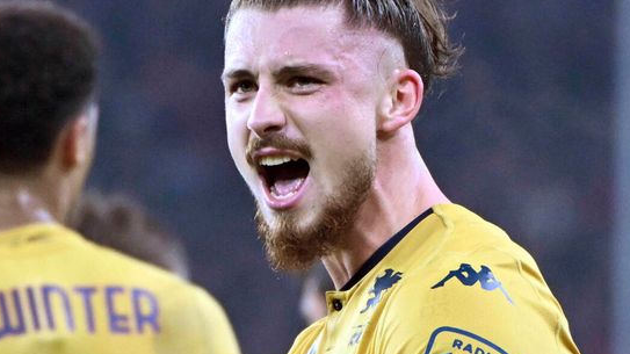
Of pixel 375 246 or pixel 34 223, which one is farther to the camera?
pixel 34 223

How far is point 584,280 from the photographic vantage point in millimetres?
19483

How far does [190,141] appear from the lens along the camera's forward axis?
64.6 ft

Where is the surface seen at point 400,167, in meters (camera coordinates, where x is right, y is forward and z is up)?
(0.16, 5.11, 0.02)

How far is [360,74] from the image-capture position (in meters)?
4.93

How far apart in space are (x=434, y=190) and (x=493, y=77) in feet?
49.2

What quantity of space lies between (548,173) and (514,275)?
1531 cm

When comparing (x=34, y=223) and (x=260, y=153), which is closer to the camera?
(x=260, y=153)

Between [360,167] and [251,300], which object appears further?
[251,300]

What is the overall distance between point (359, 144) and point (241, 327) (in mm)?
14450

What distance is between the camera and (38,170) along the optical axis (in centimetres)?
661

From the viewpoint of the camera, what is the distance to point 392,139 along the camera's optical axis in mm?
5096

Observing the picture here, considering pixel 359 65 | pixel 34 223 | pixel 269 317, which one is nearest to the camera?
pixel 359 65

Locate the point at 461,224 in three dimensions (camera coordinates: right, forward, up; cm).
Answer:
(26, 483, -8)

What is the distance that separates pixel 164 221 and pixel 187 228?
1.28 feet

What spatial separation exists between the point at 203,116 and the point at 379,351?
50.5 ft

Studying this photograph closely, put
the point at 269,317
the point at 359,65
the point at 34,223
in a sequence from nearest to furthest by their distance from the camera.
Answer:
the point at 359,65 < the point at 34,223 < the point at 269,317

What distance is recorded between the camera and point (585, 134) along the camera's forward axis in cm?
1974

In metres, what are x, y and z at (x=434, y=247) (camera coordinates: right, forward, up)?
(0.21, 4.74, -0.12)

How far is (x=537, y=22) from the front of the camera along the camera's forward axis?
2043 cm

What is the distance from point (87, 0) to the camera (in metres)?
20.3

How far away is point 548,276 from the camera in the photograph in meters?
19.7

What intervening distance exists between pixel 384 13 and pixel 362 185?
13.3 inches
